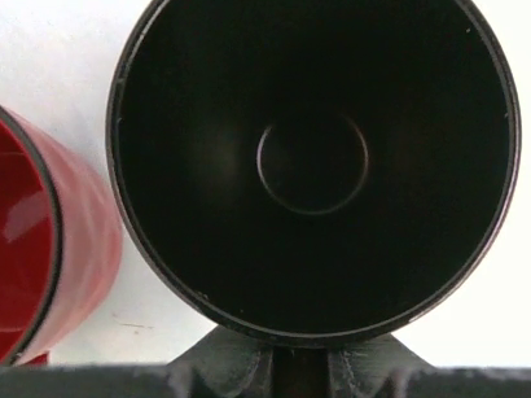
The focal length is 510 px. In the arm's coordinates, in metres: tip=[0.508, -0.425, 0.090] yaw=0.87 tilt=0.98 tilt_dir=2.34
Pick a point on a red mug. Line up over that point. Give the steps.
Red mug: pixel (8, 223)
Going straight down, the gripper lands at: (282, 276)
Offset right in the picture ≈ -0.110 m
Offset up in the picture ≈ 0.022 m
Picture right, in the arm's axes = (cos(yaw), sin(yaw)) = (cos(0.87), sin(0.87)) = (0.645, 0.764)
Picture up, in the arm's axes = (-sin(yaw), cos(yaw)) = (-0.764, 0.645)
Move = offset right · picture right + offset up · picture up = -0.110 · (0.645, 0.764) + 0.022 · (-0.764, 0.645) = (-0.088, -0.070) m
Goal = tip + move = (0.508, -0.425) + (-0.088, -0.070) = (0.420, -0.495) m
Distance to move = √((-0.088)² + (-0.070)²) = 0.112 m
Already lined up (within 0.02 m)? 0.112 ≥ 0.02, so no
